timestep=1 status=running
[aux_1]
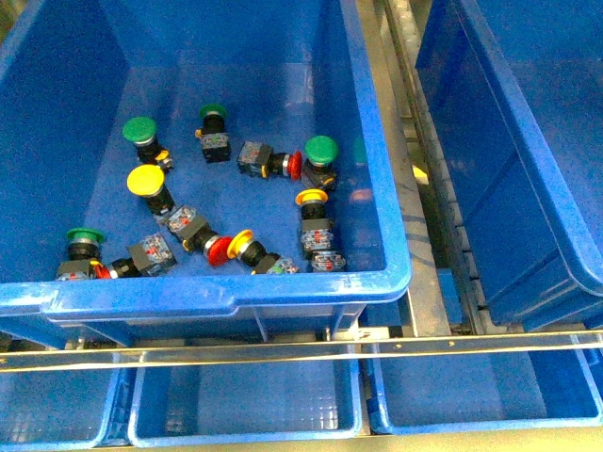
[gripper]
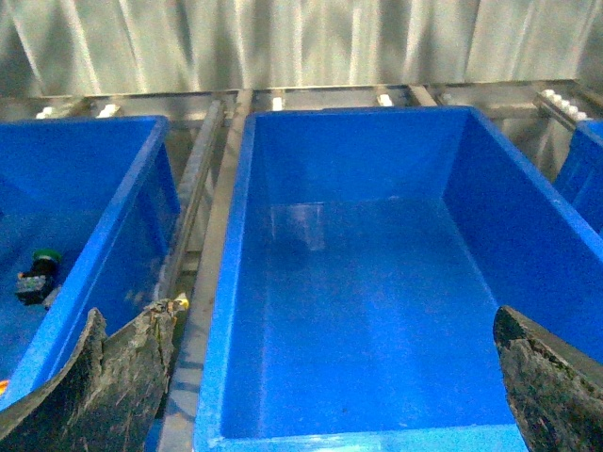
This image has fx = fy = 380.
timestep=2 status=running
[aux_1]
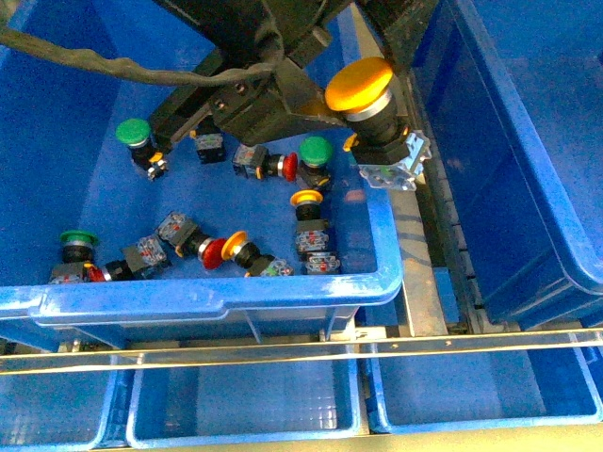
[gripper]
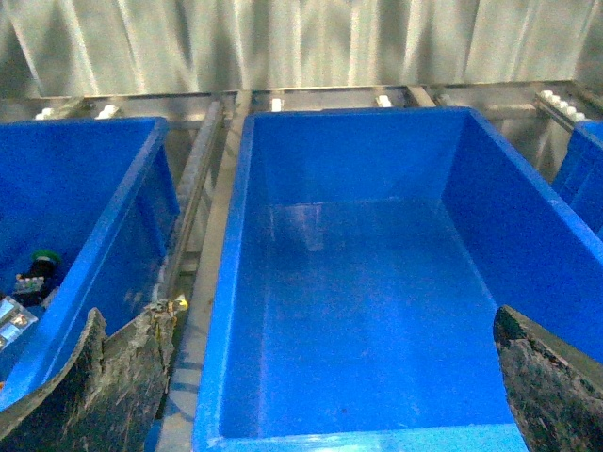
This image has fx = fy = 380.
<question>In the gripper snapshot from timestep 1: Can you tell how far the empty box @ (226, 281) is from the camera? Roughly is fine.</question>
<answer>The distance between the lens and the empty box @ (226, 281) is 341 mm.</answer>
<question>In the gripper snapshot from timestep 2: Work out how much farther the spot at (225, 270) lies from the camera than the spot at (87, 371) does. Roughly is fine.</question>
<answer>With the spot at (87, 371) set to zero depth, the spot at (225, 270) sits at 280 mm.</answer>
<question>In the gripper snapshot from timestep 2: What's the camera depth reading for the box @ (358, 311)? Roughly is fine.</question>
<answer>The picture puts the box @ (358, 311) at a depth of 515 mm.</answer>
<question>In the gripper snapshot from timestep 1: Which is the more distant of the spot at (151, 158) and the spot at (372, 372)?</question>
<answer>Seen from the camera, of the spot at (151, 158) and the spot at (372, 372) the further one is the spot at (151, 158).</answer>
